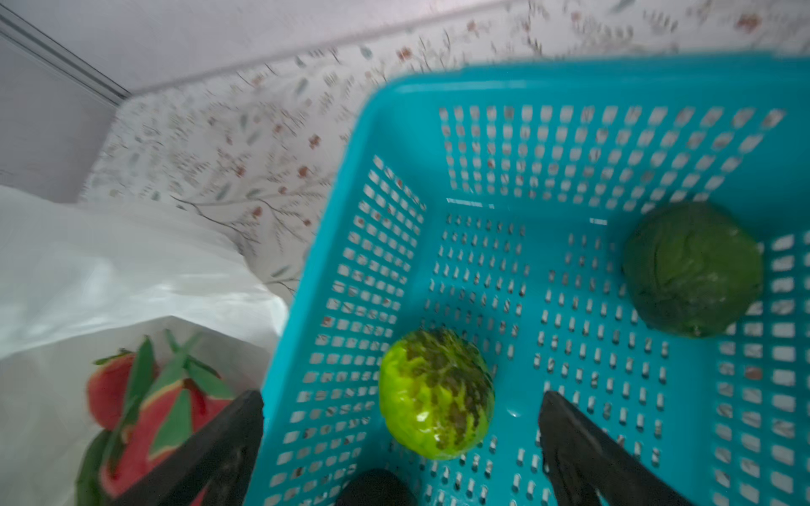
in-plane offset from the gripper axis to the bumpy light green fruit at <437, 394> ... To center the bumpy light green fruit at <437, 394> on the tool axis, the gripper moves 1 inch to the right and 2 inches down.
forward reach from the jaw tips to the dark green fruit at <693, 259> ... 3 inches.
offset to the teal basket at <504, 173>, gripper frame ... Right 3 inches, then up 1 inch, then forward 6 inches.
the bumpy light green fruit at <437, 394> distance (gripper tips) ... 3 inches.
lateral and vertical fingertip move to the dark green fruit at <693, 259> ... Right 6 inches, then up 0 inches.
